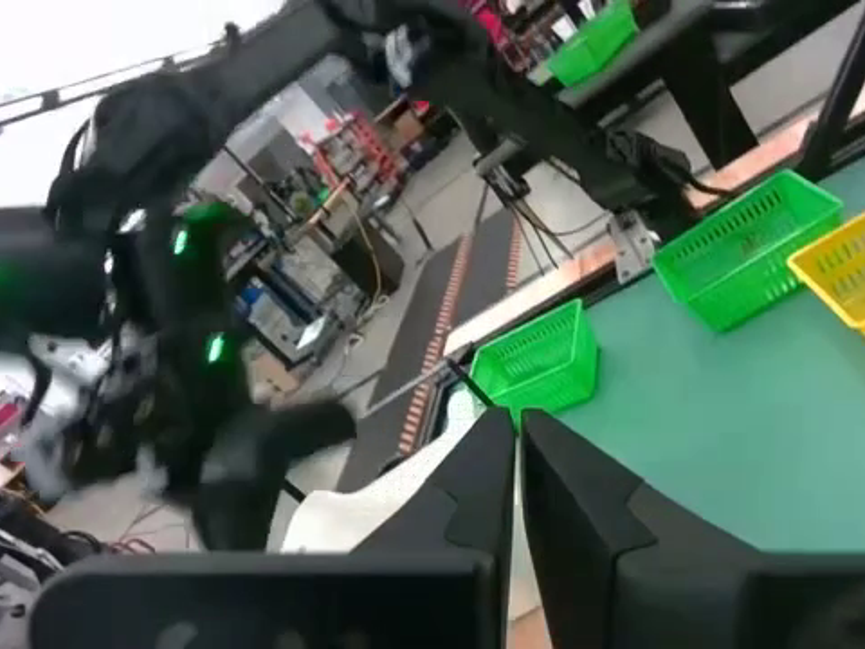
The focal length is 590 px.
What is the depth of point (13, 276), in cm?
26.0
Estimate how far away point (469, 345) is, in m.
0.854
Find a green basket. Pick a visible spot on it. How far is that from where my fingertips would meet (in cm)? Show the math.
Where the fingertips would meet: at (517, 432), depth ≈ 11.0 cm
Green basket: at (748, 228), depth ≈ 58.7 cm
Forward = object depth − fingertip depth = 58.7 − 11.0 = 47.7 cm
Right of the fingertips ≈ 27.9 cm
Down from the fingertips ≈ -12.2 cm
Distance = √(forward² + right² + down²) = √(47.7² + 27.9² + (-12.2)²) = 56.6 cm
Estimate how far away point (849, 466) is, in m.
0.367
